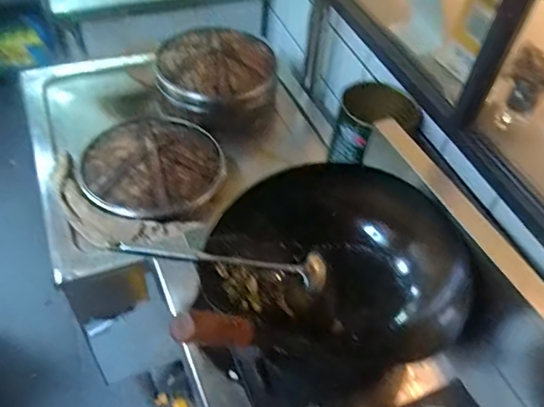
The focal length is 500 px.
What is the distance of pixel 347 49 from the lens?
1.169m

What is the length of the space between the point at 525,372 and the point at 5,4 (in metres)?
2.277

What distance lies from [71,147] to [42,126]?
0.240 ft

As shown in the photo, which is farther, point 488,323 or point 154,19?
point 154,19

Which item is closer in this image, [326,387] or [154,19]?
[326,387]

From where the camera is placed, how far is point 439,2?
0.960m

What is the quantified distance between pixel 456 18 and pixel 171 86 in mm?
599

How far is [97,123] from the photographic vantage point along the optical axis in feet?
3.772

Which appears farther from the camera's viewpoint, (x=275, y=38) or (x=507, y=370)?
(x=275, y=38)

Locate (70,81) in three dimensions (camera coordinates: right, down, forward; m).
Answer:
(-0.464, -0.280, 1.140)

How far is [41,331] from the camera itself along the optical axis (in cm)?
169.2

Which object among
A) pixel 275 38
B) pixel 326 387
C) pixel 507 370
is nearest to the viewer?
pixel 326 387

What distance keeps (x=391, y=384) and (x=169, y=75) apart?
0.767 metres

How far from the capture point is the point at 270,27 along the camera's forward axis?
4.973 ft

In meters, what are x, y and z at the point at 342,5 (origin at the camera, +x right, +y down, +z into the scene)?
(0.155, -0.439, 1.099)

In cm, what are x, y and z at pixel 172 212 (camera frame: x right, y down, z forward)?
(-18.9, 1.7, 93.6)

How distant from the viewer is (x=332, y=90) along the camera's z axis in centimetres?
125.0

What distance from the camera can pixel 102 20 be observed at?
1301mm

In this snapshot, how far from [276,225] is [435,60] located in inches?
20.00

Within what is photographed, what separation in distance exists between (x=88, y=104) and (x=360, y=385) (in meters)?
0.870

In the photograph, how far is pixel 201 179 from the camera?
96.0 cm

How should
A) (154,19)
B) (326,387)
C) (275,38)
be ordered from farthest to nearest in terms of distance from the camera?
1. (275,38)
2. (154,19)
3. (326,387)

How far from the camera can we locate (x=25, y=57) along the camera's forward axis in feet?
6.738
